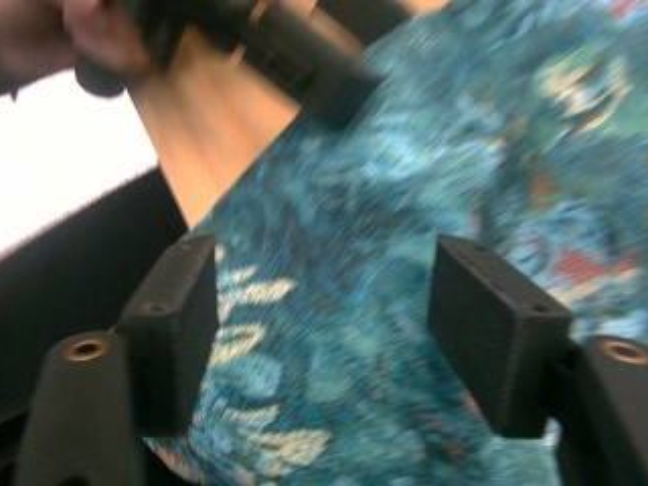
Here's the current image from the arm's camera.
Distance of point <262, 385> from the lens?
12.3 cm

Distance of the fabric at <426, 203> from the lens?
13.0 cm

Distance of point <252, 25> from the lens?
12.4 cm

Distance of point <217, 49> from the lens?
12.8 cm

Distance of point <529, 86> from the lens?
16.6 cm

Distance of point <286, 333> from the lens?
12.9 cm

